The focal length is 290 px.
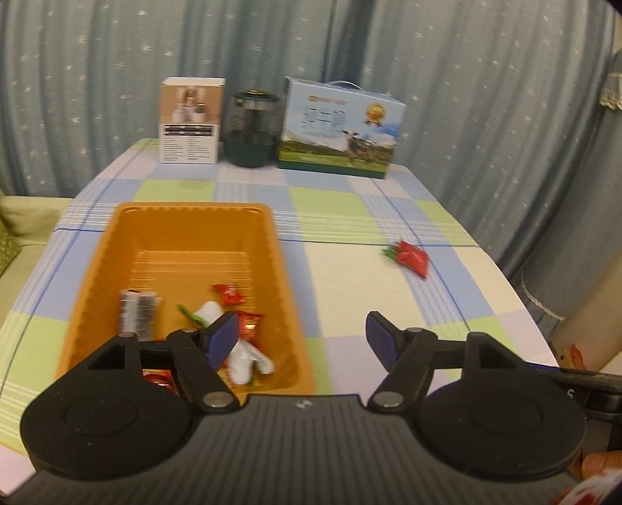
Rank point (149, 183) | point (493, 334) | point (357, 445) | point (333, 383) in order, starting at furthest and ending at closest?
point (149, 183), point (493, 334), point (333, 383), point (357, 445)

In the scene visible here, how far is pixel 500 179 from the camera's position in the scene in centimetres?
101.4

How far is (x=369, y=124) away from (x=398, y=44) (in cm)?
33.9

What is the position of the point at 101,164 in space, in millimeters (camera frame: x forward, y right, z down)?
(771, -675, -275)

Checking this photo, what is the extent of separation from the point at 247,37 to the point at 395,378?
89.0cm

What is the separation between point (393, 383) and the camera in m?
0.066

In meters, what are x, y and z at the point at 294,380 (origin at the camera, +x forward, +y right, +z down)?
(0.216, -0.008, 0.108)

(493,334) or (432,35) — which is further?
(432,35)

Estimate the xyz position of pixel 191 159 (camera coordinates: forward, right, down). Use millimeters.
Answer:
(599, -251, -195)

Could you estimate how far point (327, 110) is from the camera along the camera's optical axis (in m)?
0.585

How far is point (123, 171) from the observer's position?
0.532 meters

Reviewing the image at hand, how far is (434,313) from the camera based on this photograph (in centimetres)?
37.8

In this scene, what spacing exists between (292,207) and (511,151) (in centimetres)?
101.7

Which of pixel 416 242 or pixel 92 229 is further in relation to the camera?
pixel 416 242

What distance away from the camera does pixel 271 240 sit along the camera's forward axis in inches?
13.42

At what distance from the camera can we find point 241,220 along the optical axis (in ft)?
1.272

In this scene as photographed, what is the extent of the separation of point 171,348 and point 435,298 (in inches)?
15.85

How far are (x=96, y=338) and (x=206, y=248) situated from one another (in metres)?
0.205

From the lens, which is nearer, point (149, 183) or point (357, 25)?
point (149, 183)

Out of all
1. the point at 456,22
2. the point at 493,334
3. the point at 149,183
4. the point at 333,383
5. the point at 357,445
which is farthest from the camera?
the point at 456,22

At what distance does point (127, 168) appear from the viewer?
543 mm

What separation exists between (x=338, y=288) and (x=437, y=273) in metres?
0.189

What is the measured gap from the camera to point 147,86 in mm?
652
